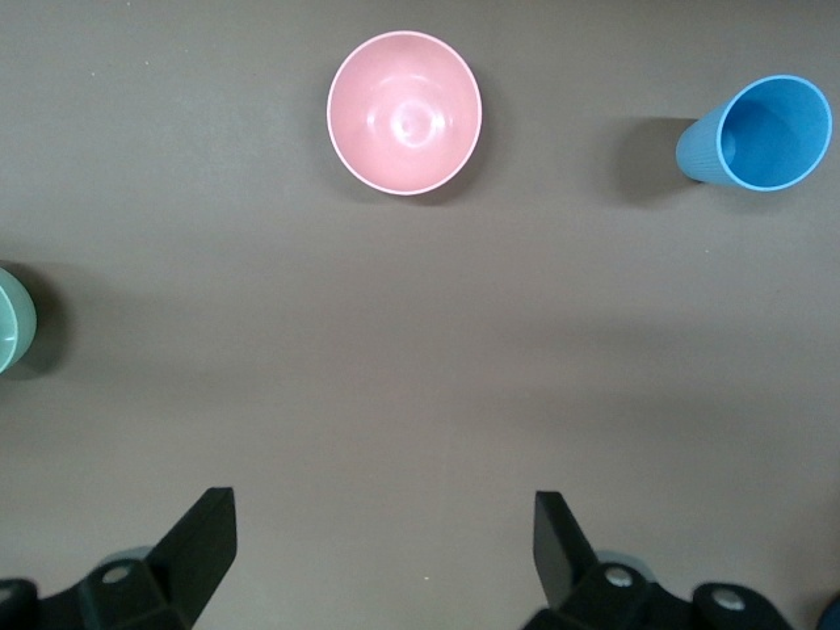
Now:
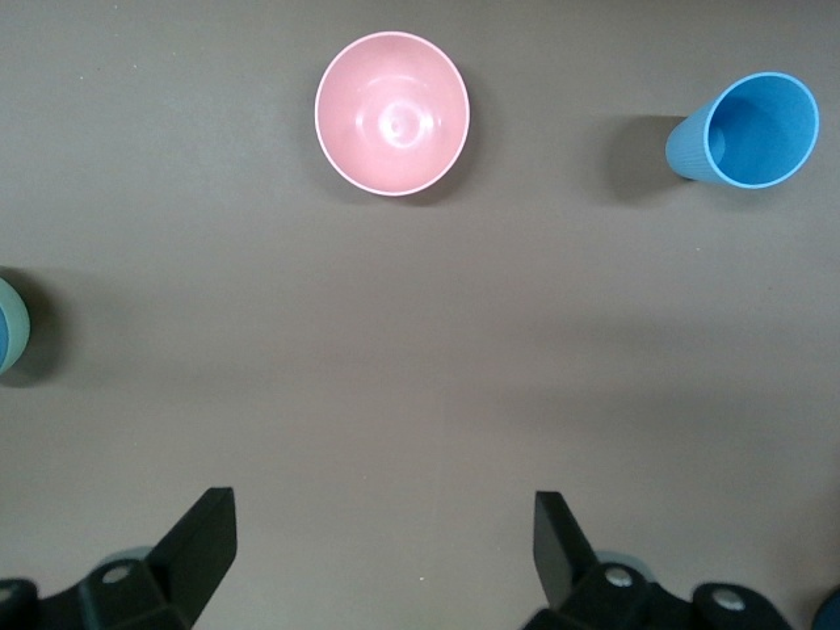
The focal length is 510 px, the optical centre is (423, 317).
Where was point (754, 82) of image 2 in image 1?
[767, 85]
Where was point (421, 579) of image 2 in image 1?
[426, 578]
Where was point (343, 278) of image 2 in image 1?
[352, 277]
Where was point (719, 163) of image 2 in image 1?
[731, 165]
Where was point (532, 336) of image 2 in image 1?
[540, 337]
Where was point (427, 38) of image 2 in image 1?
[440, 38]
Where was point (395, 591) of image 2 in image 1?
[400, 590]
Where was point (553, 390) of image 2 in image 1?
[560, 391]
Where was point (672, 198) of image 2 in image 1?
[682, 200]
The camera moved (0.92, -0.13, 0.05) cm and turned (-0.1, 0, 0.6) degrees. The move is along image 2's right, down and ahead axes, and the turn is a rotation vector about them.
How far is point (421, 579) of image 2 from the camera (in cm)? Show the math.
Same point in image 1: (426, 578)
Lens distortion: small
Without the rotation = (426, 578) rotated by (0.1, 0, -0.6) degrees = (429, 577)
Parallax in x = 429 − 421 = 8 px, too small to triangulate
Estimated depth ≈ 59.5 cm
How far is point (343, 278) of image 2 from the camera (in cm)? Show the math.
Same point in image 1: (352, 277)
Lens distortion: small
Without the rotation = (352, 277) rotated by (0.1, 0, -0.6) degrees = (352, 277)
Parallax in x = 352 − 343 = 9 px, too small to triangulate
Estimated depth ≈ 52.8 cm
